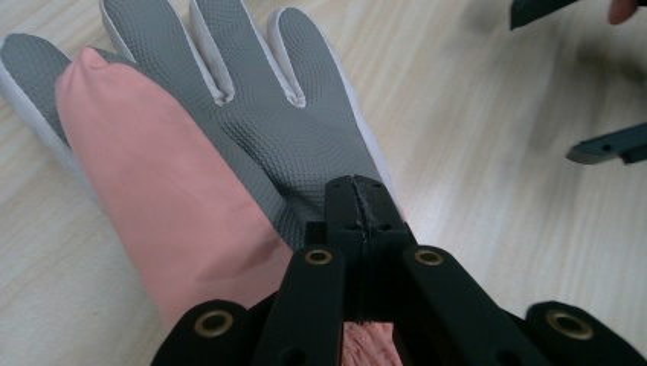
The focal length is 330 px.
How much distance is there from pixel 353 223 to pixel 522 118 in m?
0.161

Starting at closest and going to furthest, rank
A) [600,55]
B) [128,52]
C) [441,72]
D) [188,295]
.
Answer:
[188,295], [128,52], [441,72], [600,55]

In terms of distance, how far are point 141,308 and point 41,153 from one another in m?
0.072

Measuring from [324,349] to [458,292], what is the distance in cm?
2.8

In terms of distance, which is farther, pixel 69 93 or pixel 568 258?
pixel 568 258

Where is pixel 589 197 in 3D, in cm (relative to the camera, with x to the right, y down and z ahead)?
(15.0, 0.8, 18.5)

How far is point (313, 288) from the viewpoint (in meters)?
0.062

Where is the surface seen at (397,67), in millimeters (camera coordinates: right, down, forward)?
(40, -63, 181)

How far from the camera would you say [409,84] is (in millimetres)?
179

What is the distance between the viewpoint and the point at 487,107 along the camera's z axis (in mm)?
187

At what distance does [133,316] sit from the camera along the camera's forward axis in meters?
0.119

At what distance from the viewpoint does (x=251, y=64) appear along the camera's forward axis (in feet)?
0.455

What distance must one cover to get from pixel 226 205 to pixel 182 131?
0.025 m

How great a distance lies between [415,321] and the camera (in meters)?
0.067

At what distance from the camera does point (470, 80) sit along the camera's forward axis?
0.191 metres

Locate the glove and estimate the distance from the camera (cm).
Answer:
(228, 138), 11.0 cm

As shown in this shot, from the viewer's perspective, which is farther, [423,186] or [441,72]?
[441,72]

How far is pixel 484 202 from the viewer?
168 mm
